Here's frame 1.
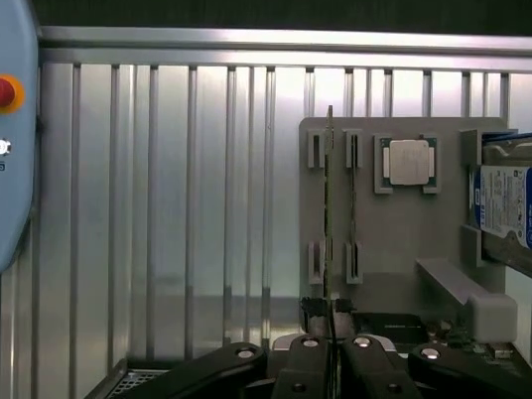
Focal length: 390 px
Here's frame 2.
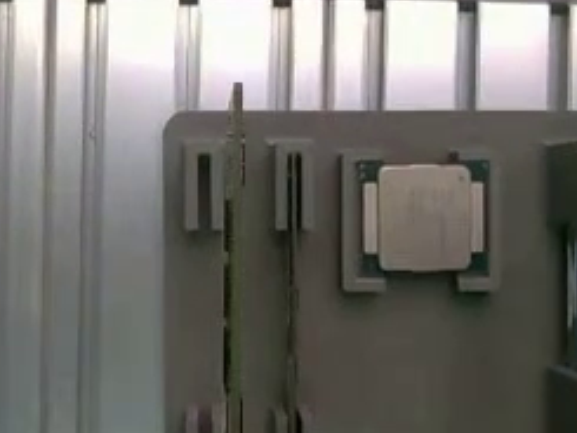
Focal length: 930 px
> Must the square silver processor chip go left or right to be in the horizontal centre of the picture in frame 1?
left
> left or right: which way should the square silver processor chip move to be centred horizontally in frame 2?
left
